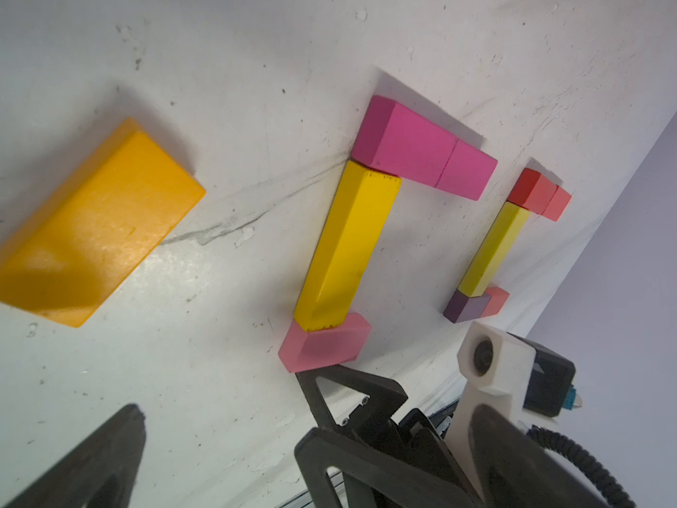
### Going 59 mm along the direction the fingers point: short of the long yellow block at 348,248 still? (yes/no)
yes

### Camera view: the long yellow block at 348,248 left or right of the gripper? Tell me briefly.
The long yellow block at 348,248? right.

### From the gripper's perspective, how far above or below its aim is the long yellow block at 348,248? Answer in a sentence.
Jog 7 mm up.

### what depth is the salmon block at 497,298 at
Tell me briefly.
About 361 mm from the camera.

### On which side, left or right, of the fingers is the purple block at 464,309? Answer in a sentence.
For the purple block at 464,309, it's right.

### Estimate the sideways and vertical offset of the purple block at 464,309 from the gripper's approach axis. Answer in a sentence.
To center the purple block at 464,309 on the tool axis, the gripper moves 149 mm to the right and 113 mm down.

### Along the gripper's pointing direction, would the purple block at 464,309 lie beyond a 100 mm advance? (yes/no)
yes

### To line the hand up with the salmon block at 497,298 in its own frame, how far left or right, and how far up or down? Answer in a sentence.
It's 207 mm to the right and 131 mm down in the gripper's frame.

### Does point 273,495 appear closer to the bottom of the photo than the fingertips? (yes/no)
Yes.

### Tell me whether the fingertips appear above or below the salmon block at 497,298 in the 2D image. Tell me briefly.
The fingertips appear below the salmon block at 497,298 in the 2D image.

